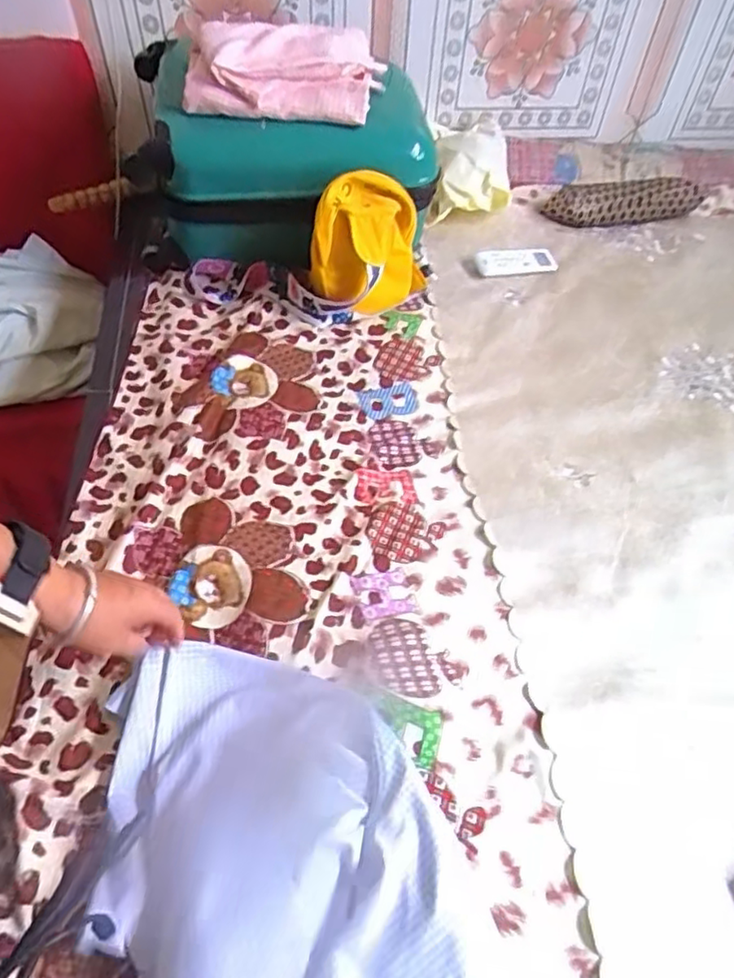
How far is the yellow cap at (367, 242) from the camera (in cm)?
87.1
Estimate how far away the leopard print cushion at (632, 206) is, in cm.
113.2
